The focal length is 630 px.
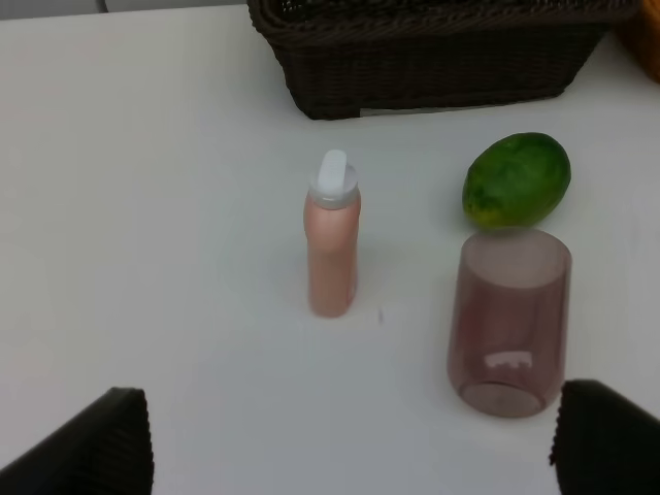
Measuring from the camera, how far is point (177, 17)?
0.636 metres

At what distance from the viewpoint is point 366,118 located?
1.747 feet

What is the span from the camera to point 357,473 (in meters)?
0.348

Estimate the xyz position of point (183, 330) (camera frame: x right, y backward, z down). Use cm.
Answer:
(-9.5, -40.9, 5.7)

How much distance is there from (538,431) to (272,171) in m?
0.269

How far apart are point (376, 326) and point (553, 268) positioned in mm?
116

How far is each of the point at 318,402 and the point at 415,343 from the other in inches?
2.84

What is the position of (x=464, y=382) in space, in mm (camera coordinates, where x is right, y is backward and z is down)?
(75, -349, 77)

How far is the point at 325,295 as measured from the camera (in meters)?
0.391

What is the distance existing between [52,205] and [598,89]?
0.458m

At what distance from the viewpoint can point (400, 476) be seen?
346 millimetres

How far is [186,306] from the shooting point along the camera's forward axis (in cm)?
42.0

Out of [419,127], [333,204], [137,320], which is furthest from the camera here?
[419,127]

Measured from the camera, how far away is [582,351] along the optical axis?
39.1 cm

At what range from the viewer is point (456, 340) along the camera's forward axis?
35.5 centimetres

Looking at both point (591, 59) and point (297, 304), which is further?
point (591, 59)

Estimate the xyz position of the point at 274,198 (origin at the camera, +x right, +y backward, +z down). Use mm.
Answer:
(-41, -478, -34)

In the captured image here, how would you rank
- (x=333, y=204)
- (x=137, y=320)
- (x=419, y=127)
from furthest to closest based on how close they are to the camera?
(x=419, y=127), (x=137, y=320), (x=333, y=204)

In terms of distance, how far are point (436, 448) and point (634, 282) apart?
181 mm

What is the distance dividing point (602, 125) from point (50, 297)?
0.442 meters

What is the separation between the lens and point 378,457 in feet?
1.159

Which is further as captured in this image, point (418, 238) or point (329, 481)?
point (418, 238)

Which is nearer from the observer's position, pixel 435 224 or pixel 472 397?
pixel 472 397
